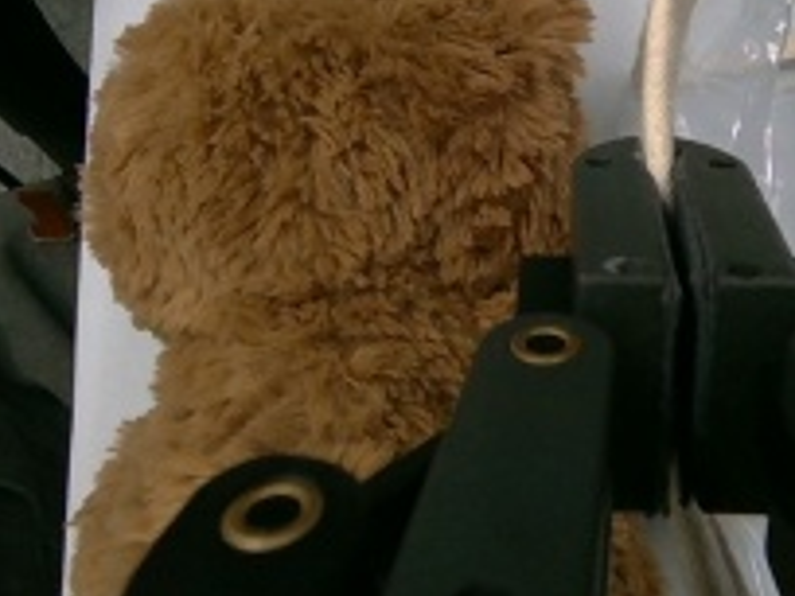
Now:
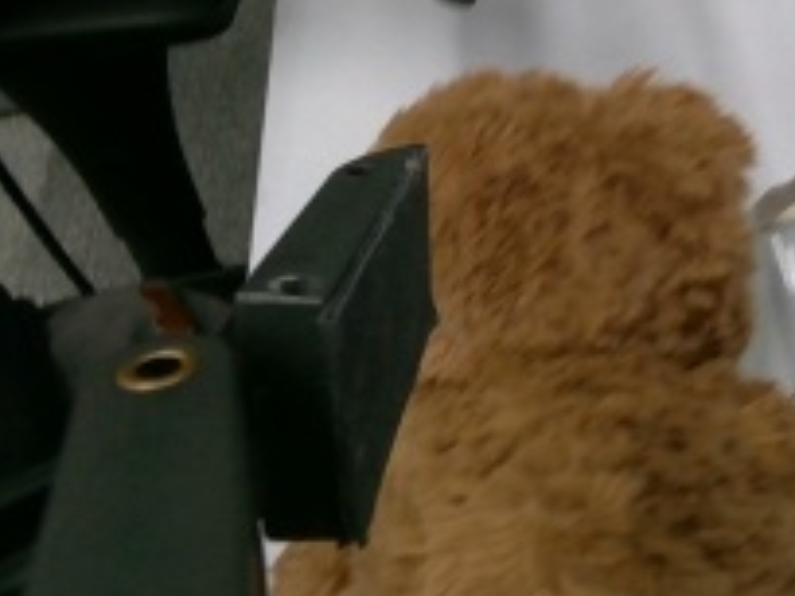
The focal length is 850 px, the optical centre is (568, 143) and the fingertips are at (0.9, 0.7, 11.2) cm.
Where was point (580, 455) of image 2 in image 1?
[322, 422]
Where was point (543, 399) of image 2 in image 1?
[288, 355]
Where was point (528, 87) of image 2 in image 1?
out of view
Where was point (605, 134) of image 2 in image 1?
[374, 24]
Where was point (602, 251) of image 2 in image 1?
[359, 172]
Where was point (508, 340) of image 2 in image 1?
[250, 288]
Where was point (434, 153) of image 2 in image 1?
[162, 67]
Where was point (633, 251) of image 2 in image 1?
[400, 168]
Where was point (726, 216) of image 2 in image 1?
[535, 109]
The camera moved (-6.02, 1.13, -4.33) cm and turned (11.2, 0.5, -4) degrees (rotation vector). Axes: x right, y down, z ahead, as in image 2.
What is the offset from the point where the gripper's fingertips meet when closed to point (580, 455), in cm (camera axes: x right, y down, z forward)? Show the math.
Match in image 1: (322, 422)
Lens distortion: small
With the camera's turn undone = (322, 422) rotated by (-11.2, -0.5, 4) degrees = (265, 602)
Parallax in x = 265 - 580 = -315 px
Pixels from centre = 265 - 568 = -303 px
Depth = (focal length × move right - pixels from centre × move ahead) / parallax = (850 × (-6.02) - (-303) × (-4.33)) / (-315) = (-5117 - 1311.99) / (-315) = -6428.99 / (-315) = 20.4 cm
Right of the camera = (x - centre x) × depth / focal length = (580 - 568) × 20.4 / 850 = 0.3 cm
Down from the camera = (y - centre y) × depth / focal length = (455 - 143) × 20.4 / 850 = 7.5 cm
From the fingertips = (right, down, depth) - fingertips = (0.3, 7.5, 20.4) - (0.9, 0.7, 11.2) = (-0.6, 6.8, 9.2) cm
Between the fingers? no
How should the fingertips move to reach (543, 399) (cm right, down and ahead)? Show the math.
Match in image 1: (288, 355)
Lens distortion: small
With the camera's turn undone = (288, 355) rotated by (-11.2, -0.5, 4) degrees = (239, 521)
Parallax in x = 239 - 543 = -304 px
Pixels from centre = 239 - 568 = -329 px
Depth = (focal length × move right - pixels from centre × move ahead) / parallax = (850 × (-6.02) - (-329) × (-4.33)) / (-304) = (-5117 - 1424.57) / (-304) = -6541.57 / (-304) = 21.5 cm
Right of the camera = (x - centre x) × depth / focal length = (543 - 568) × 21.5 / 850 = -0.6 cm
Down from the camera = (y - centre y) × depth / focal length = (399 - 143) × 21.5 / 850 = 6.5 cm
From the fingertips = (right, down, depth) - fingertips = (-0.6, 6.5, 21.5) - (0.9, 0.7, 11.2) = (-1.5, 5.8, 10.3) cm
Between the fingers? no
